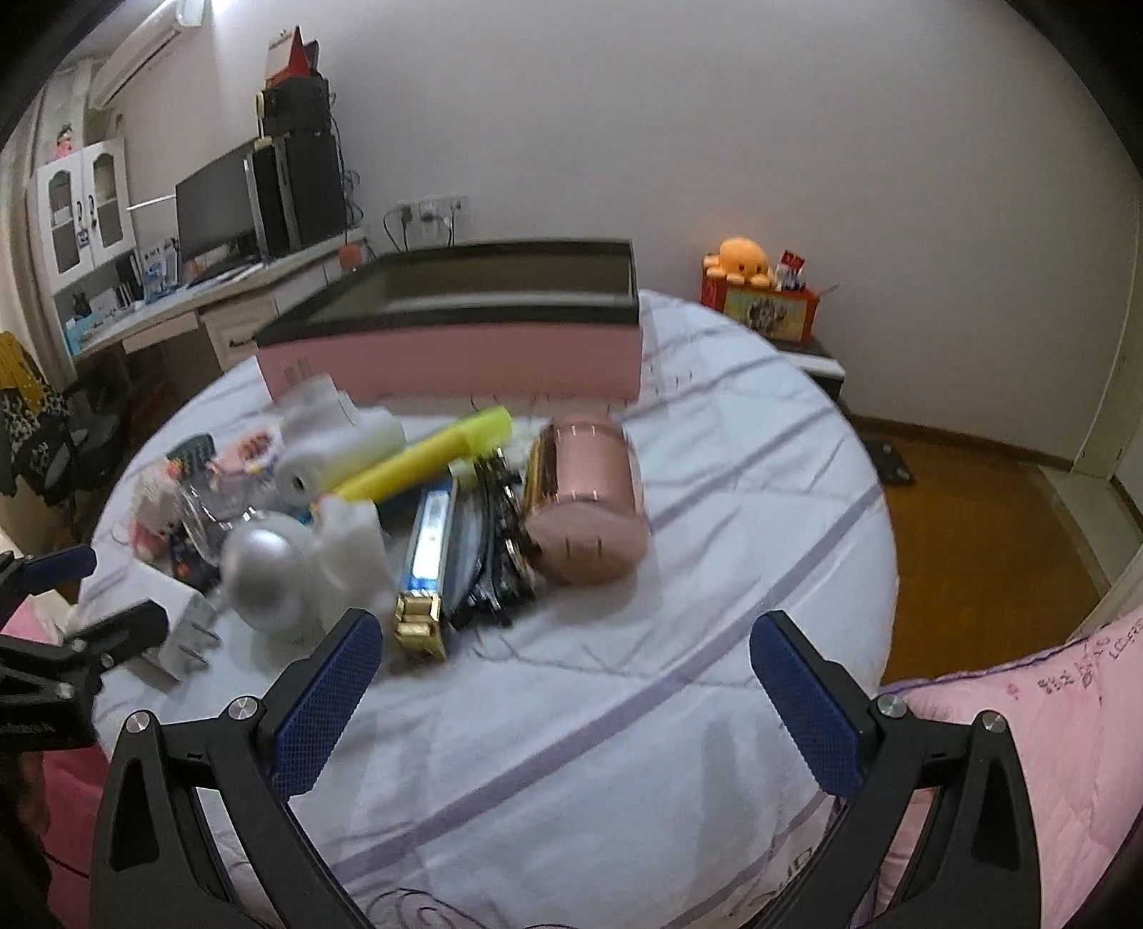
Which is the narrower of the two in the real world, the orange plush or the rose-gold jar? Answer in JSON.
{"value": "rose-gold jar"}

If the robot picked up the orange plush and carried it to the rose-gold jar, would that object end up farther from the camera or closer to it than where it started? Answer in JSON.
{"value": "closer"}

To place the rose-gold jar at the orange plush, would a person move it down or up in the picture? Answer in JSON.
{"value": "up"}

